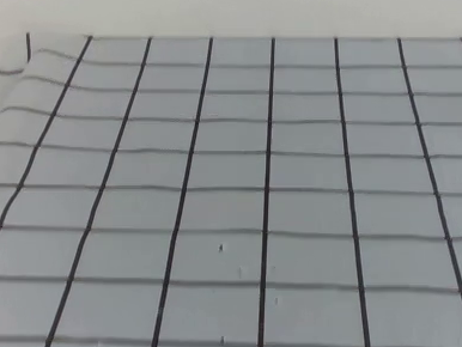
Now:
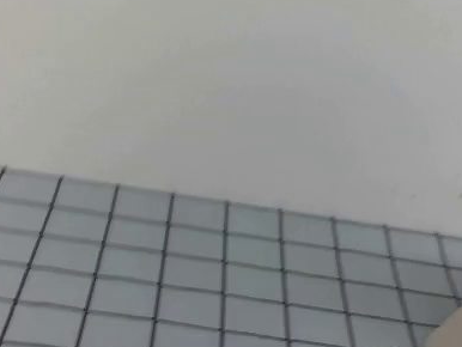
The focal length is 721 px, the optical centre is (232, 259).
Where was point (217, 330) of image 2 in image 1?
[341, 156]
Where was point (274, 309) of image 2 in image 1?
[406, 129]
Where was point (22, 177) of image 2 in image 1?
[109, 41]
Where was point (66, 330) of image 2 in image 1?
[172, 172]
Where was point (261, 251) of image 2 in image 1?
[382, 79]
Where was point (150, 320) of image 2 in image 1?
[263, 154]
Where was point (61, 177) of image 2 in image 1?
[151, 37]
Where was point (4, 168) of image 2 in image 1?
[90, 36]
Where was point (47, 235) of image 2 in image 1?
[141, 90]
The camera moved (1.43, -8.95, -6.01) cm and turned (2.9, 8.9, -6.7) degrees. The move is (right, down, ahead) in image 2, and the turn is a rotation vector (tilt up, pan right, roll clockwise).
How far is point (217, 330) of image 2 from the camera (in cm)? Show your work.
In image 1: (341, 156)
Lens distortion: small
Without the rotation = (341, 156) rotated by (-2.9, -8.9, 6.7) degrees = (237, 201)
Shift in y = 201 - 330 = -129 px
Pixels from centre = 201 - 259 = -58 px
Depth = (focal length × move down - pixels from centre × move ahead) / shift = (721 × (-8.95) - (-58) × (-6.01)) / (-129) = (-6452.95 - 348.58) / (-129) = -6801.53 / (-129) = 52.7 cm
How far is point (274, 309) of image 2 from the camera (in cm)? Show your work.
In image 1: (406, 129)
Lens distortion: small
Without the rotation = (406, 129) rotated by (-2.9, -8.9, 6.7) degrees = (302, 183)
Shift in y = 183 - 309 = -126 px
Pixels from centre = 183 - 259 = -76 px
Depth = (focal length × move down - pixels from centre × move ahead) / shift = (721 × (-8.95) - (-76) × (-6.01)) / (-126) = (-6452.95 - 456.76) / (-126) = -6909.71 / (-126) = 54.8 cm
